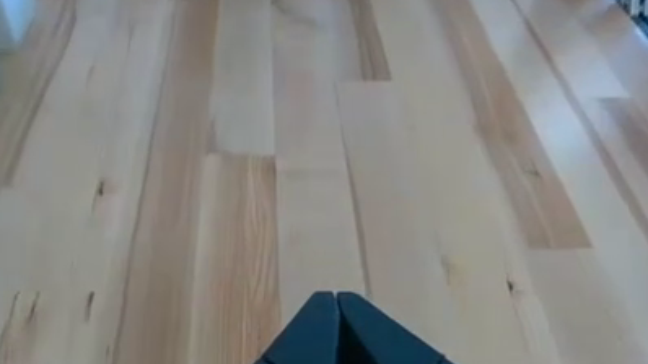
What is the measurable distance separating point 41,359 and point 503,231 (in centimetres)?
25.4

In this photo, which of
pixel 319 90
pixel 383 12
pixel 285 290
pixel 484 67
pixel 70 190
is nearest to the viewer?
pixel 285 290

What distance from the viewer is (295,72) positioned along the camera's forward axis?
0.40m

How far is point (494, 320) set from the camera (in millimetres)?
268

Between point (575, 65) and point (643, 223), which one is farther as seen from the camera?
point (575, 65)

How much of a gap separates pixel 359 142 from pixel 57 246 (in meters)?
0.19

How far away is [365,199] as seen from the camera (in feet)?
1.05

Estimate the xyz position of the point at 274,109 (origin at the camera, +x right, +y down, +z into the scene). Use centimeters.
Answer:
(-3.5, -5.0, 37.0)

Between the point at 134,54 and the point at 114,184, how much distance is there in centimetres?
13.7

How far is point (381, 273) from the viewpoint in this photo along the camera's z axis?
11.10 inches

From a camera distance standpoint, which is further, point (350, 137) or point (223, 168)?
point (350, 137)

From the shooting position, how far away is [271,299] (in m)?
0.26

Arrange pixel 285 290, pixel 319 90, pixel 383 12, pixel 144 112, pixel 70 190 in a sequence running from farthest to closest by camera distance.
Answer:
pixel 383 12 → pixel 319 90 → pixel 144 112 → pixel 70 190 → pixel 285 290

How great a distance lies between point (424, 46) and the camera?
0.44 m

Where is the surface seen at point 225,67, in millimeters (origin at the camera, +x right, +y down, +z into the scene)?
(-74, -85, 399)

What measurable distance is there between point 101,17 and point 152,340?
0.30 m

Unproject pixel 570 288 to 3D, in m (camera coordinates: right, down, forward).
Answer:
(0.132, 0.058, 0.286)

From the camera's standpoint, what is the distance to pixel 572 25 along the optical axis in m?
0.48

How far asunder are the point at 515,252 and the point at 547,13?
0.942ft

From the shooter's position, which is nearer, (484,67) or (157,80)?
(157,80)

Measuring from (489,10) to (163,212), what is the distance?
34.9 centimetres

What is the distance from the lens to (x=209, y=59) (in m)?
0.41

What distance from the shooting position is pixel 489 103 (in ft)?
1.30
